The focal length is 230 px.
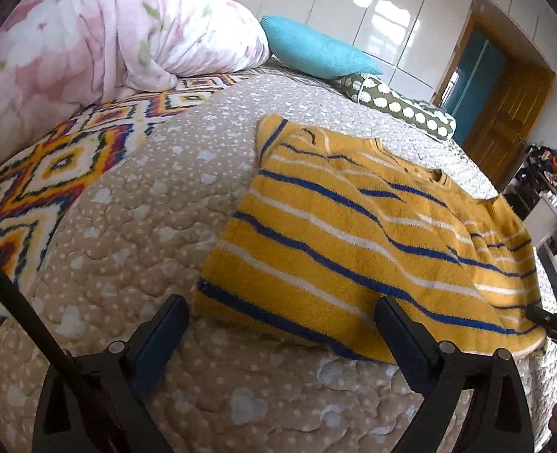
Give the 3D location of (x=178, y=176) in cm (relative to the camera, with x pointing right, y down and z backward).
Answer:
(-8.0, -4.0, -17.1)

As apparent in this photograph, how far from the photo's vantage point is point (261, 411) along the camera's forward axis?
79 millimetres

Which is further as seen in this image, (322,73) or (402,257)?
(322,73)

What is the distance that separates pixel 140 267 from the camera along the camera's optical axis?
112 mm

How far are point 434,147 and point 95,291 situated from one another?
722mm

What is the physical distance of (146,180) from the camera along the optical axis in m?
0.16

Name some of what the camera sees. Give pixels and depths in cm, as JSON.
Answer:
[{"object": "beige quilted bedspread", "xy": [163, 212], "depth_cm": 14.3}, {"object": "teal pillow", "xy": [315, 49], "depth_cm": 54.6}, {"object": "yellow striped sweater", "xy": [360, 235], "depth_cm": 11.7}]

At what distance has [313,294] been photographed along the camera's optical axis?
99 millimetres

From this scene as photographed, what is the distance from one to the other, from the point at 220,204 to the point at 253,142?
0.350 ft

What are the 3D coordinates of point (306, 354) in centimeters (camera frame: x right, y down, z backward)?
(1.4, 6.5, -10.5)

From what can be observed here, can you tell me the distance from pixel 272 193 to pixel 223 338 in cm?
7.8

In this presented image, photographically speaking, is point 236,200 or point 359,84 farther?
point 359,84

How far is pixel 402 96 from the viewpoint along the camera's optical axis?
0.60 metres

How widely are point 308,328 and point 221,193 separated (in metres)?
0.12

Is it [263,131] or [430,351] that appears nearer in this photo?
[430,351]

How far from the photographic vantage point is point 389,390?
95 mm

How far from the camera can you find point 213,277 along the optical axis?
0.10m

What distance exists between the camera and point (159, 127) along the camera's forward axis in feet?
0.71
